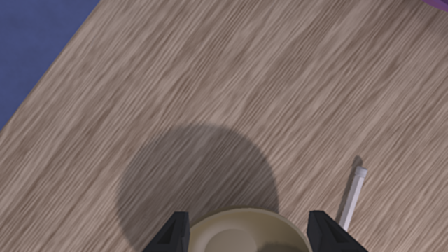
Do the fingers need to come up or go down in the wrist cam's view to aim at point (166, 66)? up
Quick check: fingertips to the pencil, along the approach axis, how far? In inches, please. 5.2
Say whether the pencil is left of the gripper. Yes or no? no
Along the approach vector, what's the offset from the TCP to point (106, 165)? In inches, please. 4.5
